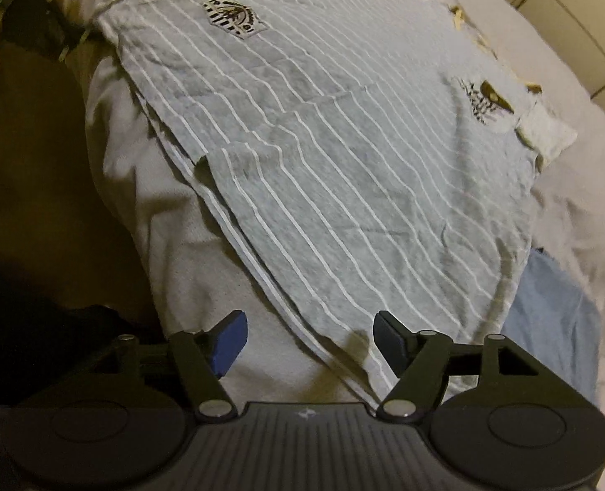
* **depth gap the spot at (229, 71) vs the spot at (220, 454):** 16.1 cm
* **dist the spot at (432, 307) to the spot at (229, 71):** 22.3 cm
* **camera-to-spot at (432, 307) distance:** 18.5 cm
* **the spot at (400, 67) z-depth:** 27.8 cm
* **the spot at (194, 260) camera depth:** 17.8 cm
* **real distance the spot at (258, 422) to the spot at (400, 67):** 33.6 cm
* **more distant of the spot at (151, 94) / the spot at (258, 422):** The spot at (151, 94)
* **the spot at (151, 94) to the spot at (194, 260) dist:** 12.6 cm
